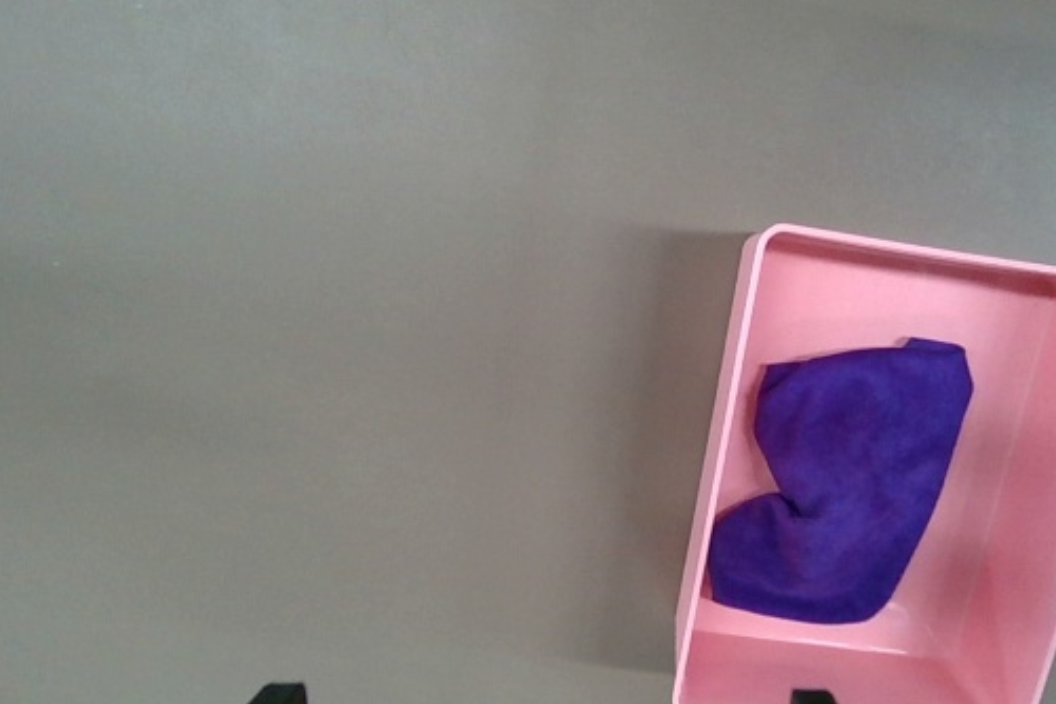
<question>Tell me how long the cloth is, end to end. (in cm) Roughly is fine.</question>
<answer>Approximately 21 cm</answer>
<question>How far does the pink bin located at <947, 669> sit from the cloth located at <856, 426>? (in cm) Roughly is fine.</question>
<answer>Approximately 22 cm</answer>
